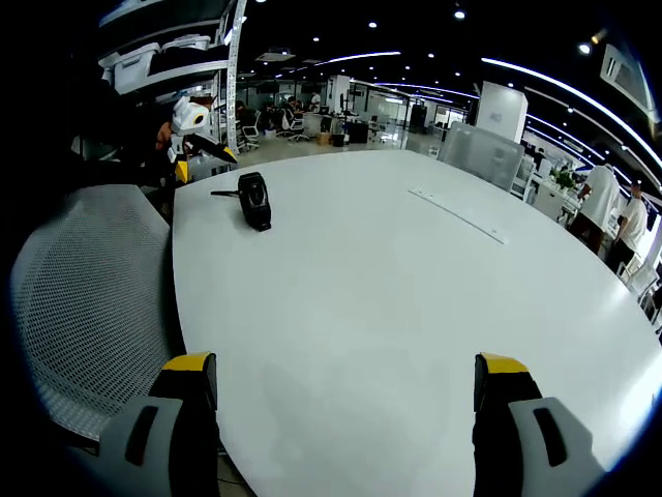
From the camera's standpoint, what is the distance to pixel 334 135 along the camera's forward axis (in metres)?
4.16

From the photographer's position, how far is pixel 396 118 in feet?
17.24

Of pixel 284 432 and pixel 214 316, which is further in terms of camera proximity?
pixel 214 316

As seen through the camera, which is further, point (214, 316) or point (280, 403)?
point (214, 316)

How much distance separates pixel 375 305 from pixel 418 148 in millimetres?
4933

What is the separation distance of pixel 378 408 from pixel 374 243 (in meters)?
0.26

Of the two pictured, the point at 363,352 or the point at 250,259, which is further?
the point at 250,259

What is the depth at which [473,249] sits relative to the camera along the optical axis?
0.39 metres

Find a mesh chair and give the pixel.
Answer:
(84, 300)

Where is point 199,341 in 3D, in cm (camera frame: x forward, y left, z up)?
(19.8, 15.9, -9.9)

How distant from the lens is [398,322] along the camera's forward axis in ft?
0.81

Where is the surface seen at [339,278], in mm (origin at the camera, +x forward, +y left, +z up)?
(301, -1, -33)

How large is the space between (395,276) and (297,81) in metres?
6.99

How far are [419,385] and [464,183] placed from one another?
841mm

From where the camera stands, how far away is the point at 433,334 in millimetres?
234

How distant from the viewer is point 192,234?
1.166ft

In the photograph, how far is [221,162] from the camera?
1011 mm

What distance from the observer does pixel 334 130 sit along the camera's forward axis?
4.38 m
